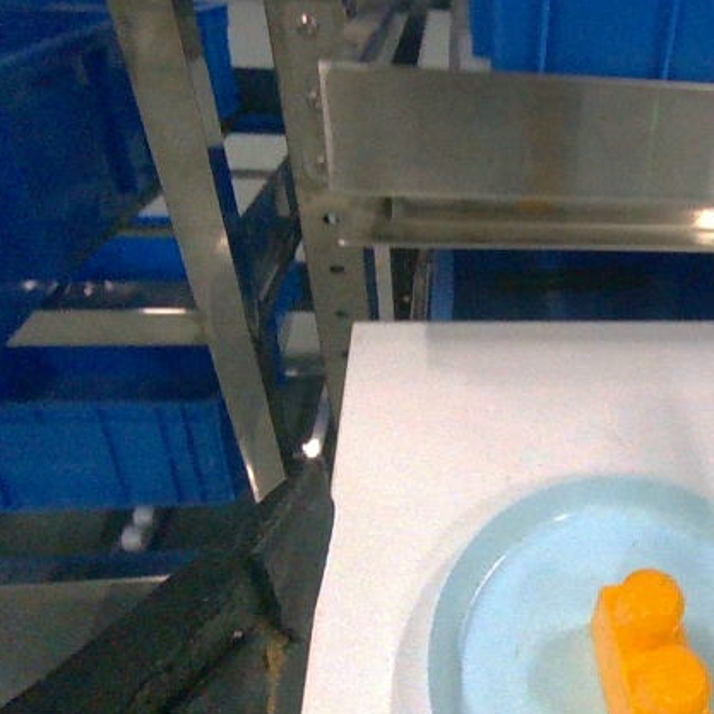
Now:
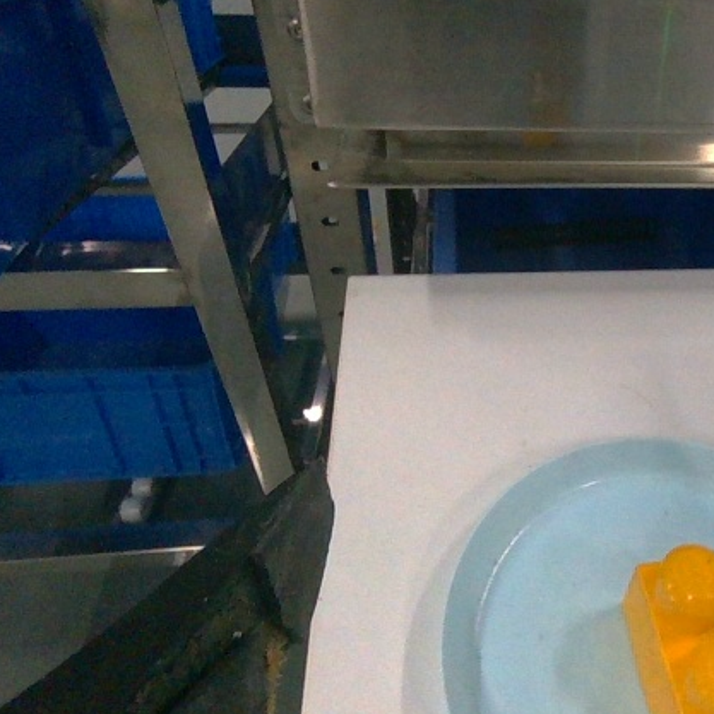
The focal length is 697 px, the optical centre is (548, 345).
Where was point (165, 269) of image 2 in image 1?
[183, 310]
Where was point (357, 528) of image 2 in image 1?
[354, 551]
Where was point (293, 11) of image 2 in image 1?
[313, 86]
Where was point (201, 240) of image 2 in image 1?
[217, 282]
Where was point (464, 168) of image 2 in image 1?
[461, 229]
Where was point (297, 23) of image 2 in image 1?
[316, 97]
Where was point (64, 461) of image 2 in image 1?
[69, 488]
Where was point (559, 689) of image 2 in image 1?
[530, 699]
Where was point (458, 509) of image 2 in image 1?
[446, 536]
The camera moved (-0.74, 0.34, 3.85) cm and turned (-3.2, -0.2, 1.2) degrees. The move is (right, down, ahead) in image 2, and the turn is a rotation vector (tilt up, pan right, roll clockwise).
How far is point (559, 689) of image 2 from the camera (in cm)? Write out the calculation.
Match in image 1: (530, 699)
Lens distortion: small
With the camera's turn undone = (530, 699) rotated by (3.2, 0.2, -1.2) degrees = (540, 652)
Disparity in y = 652 - 689 = -37 px
Pixels from centre = 652 - 345 = 307 px
Depth = (focal length * move down - pixels from centre * move ahead) / disparity = (697 * 0.34 - 307 * 3.85) / (-37) = (236.98 - 1181.95) / (-37) = -944.97 / (-37) = 25.5 cm
